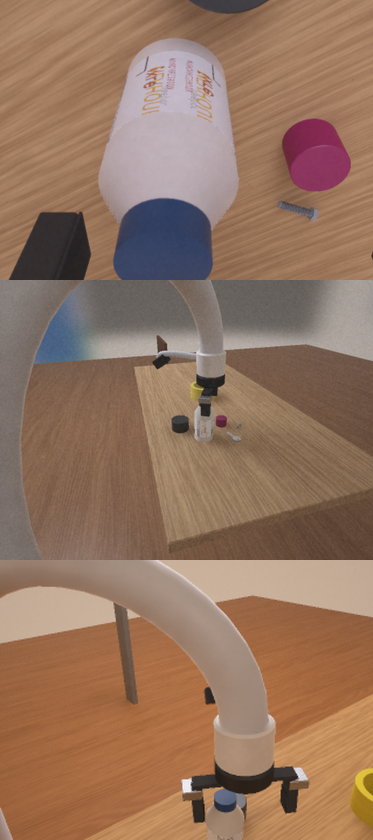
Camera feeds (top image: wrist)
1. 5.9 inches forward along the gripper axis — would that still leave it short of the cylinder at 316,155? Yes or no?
no
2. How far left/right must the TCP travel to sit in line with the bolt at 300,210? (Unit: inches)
right: 2.0 inches
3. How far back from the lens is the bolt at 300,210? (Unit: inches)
10.5 inches
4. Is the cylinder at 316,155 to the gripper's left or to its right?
right
